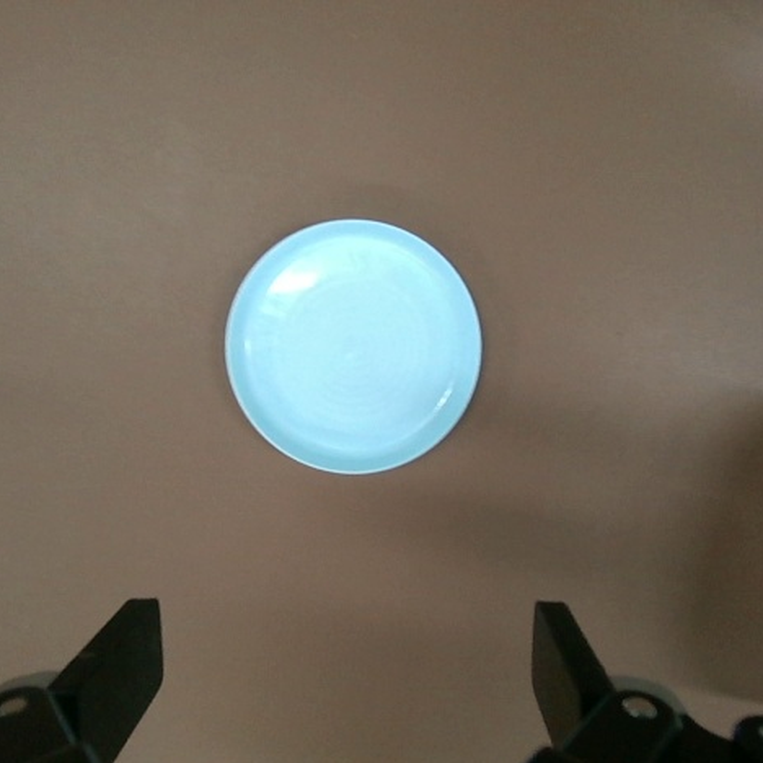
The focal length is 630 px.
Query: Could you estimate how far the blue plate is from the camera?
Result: From where the picture was taken, the blue plate is about 0.474 meters away.
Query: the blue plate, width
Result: The real-world width of the blue plate is close to 0.187 meters.
